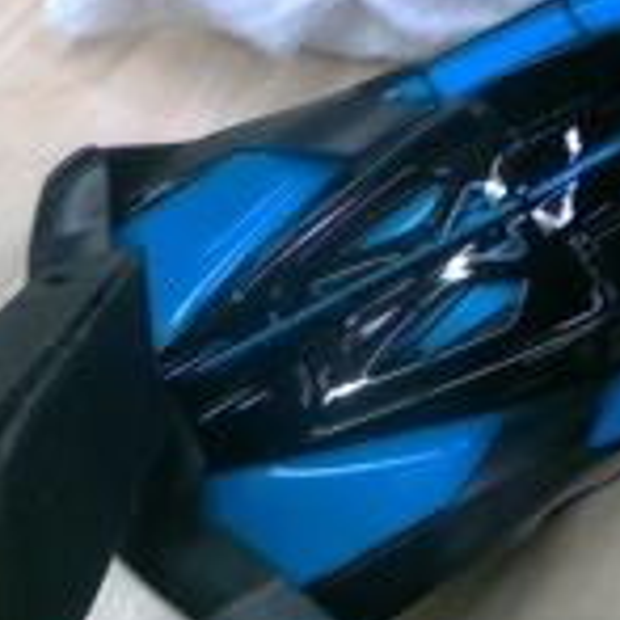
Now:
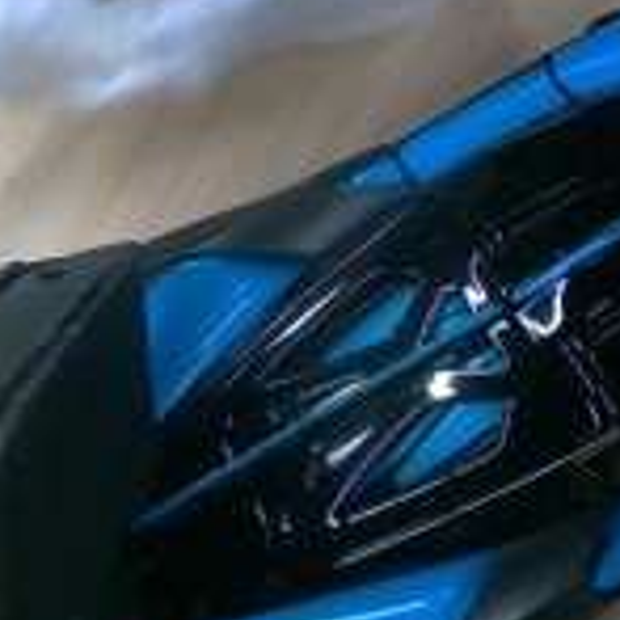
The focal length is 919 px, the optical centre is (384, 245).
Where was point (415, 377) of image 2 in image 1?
[441, 260]
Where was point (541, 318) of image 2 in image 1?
[555, 213]
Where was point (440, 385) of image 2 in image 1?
[459, 269]
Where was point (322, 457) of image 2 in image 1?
[357, 327]
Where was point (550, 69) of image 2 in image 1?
[566, 4]
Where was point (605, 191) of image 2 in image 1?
[612, 111]
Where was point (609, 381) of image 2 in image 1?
[610, 271]
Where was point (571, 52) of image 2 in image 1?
out of view
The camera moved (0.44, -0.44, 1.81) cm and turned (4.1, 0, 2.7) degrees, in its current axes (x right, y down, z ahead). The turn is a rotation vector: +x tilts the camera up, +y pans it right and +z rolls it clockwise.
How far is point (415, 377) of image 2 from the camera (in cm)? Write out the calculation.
Match in image 1: (441, 260)
Lens distortion: small
Without the rotation = (441, 260) rotated by (-4.1, 0, -2.7) degrees = (443, 323)
Disparity in y = 323 - 377 = -54 px
Pixels from centre = 323 - 245 = 78 px
Depth = (focal length × move down - pixels from centre × move ahead) / disparity = (919 × (-0.44) - 78 × 1.81) / (-54) = (-404.36 - 141.18) / (-54) = -545.54 / (-54) = 10.1 cm
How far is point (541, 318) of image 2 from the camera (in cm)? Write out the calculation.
Match in image 1: (555, 213)
Lens distortion: small
Without the rotation = (555, 213) rotated by (-4.1, 0, -2.7) degrees = (555, 271)
Disparity in y = 271 - 318 = -47 px
Pixels from centre = 271 - 245 = 26 px
Depth = (focal length × move down - pixels from centre × move ahead) / disparity = (919 × (-0.44) - 26 × 1.81) / (-47) = (-404.36 - 47.06) / (-47) = -451.42 / (-47) = 9.6 cm
